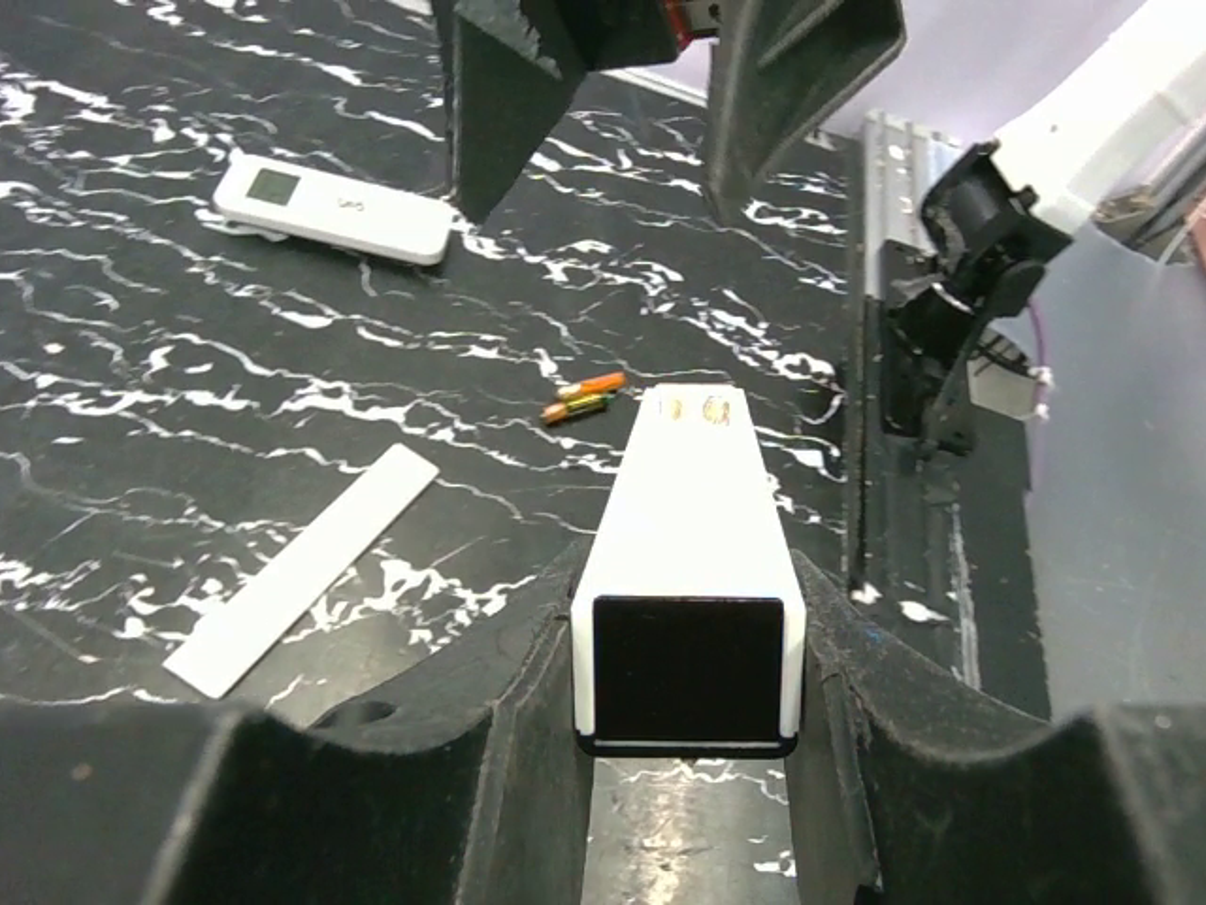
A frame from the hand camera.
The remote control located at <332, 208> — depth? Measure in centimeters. 49.5 centimeters.
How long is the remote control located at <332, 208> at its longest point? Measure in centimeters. 13.5 centimeters.
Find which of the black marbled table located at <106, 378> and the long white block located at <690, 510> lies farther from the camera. The black marbled table.
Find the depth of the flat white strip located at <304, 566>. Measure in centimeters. 39.2 centimeters.
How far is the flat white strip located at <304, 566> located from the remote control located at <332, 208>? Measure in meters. 0.232 meters.
